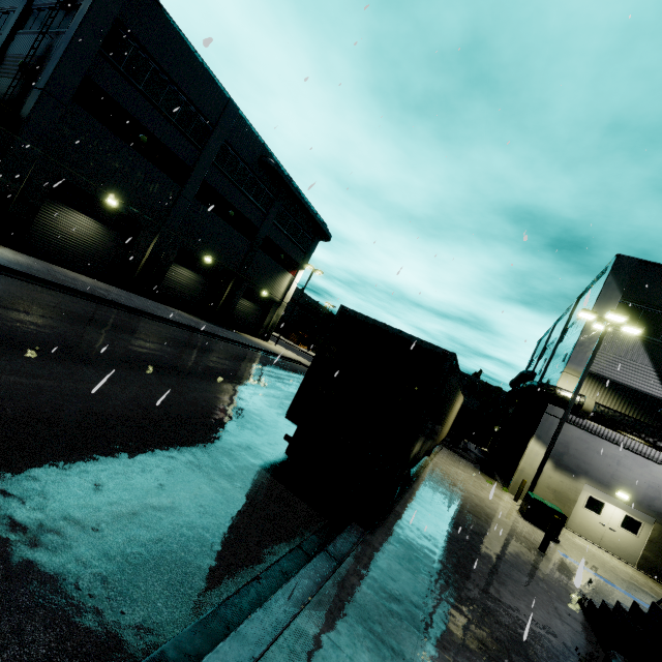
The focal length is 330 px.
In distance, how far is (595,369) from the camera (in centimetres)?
1831

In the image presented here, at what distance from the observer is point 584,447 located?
17.7 m

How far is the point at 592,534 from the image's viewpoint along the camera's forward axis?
664 inches

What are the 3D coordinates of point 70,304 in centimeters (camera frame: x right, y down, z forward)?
(-1012, -103, 1288)

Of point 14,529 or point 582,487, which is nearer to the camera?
point 14,529

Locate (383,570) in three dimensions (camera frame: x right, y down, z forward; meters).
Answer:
(0.84, 3.84, 5.30)

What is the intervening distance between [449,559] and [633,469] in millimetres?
16432

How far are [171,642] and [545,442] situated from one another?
67.2ft

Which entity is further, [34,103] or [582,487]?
[582,487]

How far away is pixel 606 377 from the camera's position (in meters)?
18.0

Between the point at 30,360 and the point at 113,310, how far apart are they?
9522 mm

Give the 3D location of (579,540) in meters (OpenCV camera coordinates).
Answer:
(11.98, 10.09, 15.95)

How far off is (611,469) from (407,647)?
19156 millimetres

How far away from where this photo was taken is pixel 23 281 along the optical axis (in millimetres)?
12711

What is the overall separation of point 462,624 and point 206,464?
493cm

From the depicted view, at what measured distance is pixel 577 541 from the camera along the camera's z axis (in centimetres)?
1548

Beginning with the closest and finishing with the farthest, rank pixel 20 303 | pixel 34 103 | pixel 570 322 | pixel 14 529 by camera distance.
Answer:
pixel 14 529 < pixel 20 303 < pixel 34 103 < pixel 570 322

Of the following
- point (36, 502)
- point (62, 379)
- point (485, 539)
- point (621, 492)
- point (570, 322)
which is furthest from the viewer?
point (570, 322)

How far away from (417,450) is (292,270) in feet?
99.9

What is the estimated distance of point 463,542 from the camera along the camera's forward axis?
811cm

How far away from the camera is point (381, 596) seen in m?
4.67

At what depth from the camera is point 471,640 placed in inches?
184

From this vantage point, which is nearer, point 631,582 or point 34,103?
point 631,582
